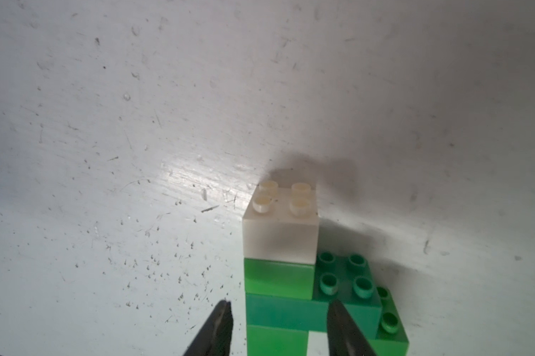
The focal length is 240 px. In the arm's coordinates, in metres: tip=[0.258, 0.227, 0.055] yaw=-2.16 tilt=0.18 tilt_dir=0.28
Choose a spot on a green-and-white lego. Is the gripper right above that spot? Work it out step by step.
Green-and-white lego: pixel (278, 279)
Going straight down, the gripper lands at: (285, 285)
Offset right in the picture: about -0.003 m
Offset up in the picture: about 0.003 m
Picture right, in the arm's axes = (cos(yaw), sin(yaw)) = (cos(-2.16), sin(-2.16)) = (-0.556, -0.831)
Picture up, in the arm's axes = (-sin(yaw), cos(yaw)) = (0.831, -0.556)
Move = offset right * picture right + offset up * picture up = -0.003 * (-0.556, -0.831) + 0.003 * (0.831, -0.556) = (0.004, 0.001) m
Target = tip + move = (0.258, 0.227) + (0.004, 0.001) = (0.262, 0.228) m
Distance to move = sqrt(0.004^2 + 0.001^2) = 0.004 m
Lined up (within 0.02 m)? 0.004 < 0.02, so yes
